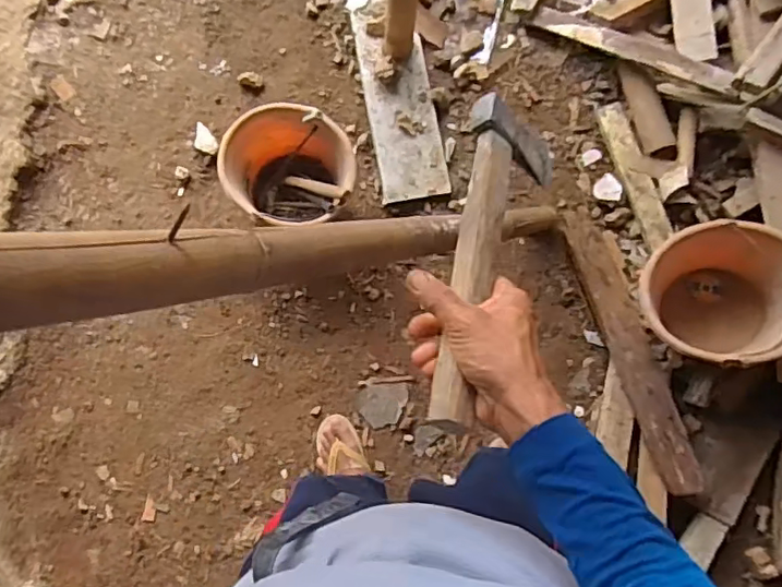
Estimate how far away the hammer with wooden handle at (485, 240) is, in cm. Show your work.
Edge pixels: (506, 103), (459, 429)
Actual span ≈ 27.9 cm
Span in pixels = √((506 − 459)² + (429 − 103)²) = 329 px
Focal length ≈ 620 px
Depth = focal length × actual span ÷ span in pixels = 620 × 27.9 ÷ 329 = 52.6 cm
